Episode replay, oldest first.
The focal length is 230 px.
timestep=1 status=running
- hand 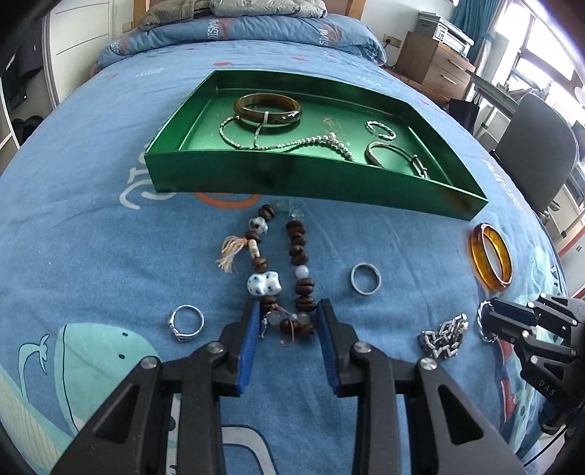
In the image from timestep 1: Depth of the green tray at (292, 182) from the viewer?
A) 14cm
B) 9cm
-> A
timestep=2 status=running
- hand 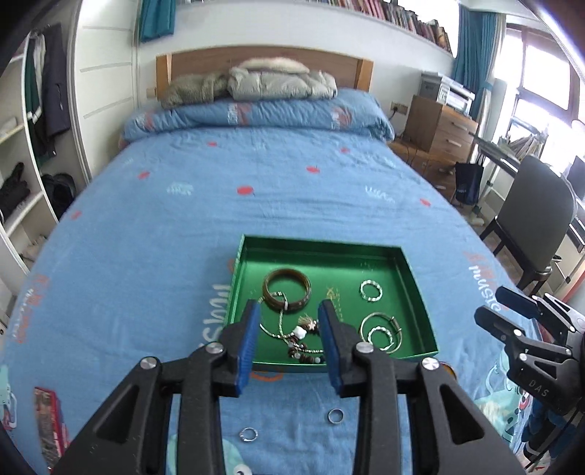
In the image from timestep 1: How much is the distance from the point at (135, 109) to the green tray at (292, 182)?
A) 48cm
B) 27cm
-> B
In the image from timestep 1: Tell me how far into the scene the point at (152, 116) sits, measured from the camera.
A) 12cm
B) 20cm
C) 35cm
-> B
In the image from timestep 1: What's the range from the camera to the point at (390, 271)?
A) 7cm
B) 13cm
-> B
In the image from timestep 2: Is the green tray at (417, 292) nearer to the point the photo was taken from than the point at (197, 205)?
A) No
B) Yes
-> B
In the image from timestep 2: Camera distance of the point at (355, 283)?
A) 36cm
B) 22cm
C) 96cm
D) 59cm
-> A
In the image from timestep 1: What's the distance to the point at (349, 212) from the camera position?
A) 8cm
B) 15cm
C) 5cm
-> B
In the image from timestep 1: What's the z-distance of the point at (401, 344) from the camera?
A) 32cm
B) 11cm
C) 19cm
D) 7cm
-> B
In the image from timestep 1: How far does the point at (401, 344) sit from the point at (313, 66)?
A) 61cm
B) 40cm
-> A
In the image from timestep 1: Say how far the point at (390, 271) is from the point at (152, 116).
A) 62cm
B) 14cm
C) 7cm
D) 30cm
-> D
